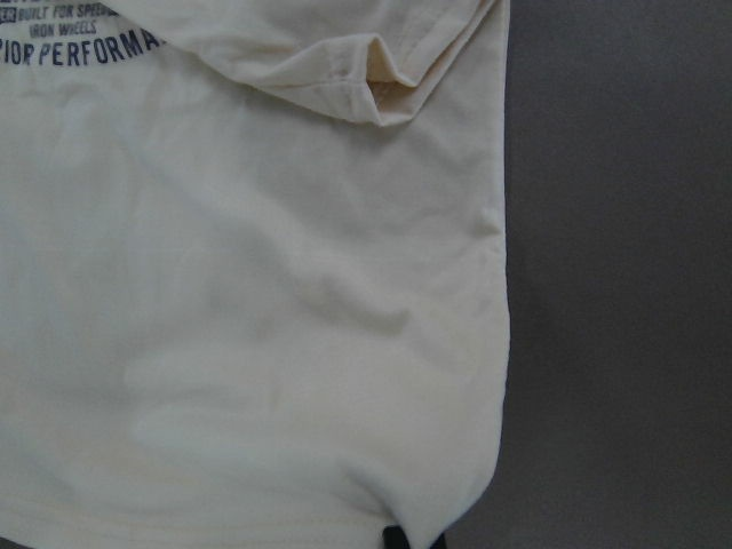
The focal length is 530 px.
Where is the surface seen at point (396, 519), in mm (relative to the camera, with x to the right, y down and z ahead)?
(11, 98, 210)

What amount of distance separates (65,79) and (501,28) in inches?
7.50

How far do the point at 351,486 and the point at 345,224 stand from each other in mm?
106

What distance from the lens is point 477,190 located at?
207 millimetres

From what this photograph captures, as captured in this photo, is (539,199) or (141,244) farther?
(141,244)

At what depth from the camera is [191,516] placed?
0.753ft

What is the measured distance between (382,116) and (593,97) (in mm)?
79

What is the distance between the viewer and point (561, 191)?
203 mm

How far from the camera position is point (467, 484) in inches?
8.11

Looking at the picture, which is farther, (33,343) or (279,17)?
(33,343)

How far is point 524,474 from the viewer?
0.213 metres

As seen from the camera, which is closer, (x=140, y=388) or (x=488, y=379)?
(x=488, y=379)

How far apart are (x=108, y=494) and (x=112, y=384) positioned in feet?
0.159

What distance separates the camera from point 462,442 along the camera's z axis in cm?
20.9

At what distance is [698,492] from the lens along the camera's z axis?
0.657ft

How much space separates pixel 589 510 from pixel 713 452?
51mm

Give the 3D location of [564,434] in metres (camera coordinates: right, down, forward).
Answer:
(0.078, 0.064, 0.209)

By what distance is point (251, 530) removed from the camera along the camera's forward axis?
22.4cm

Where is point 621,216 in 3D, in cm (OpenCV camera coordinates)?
(9.6, -2.1, 19.9)

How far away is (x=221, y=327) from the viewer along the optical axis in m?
0.227

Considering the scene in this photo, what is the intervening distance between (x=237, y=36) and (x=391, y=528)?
206 millimetres
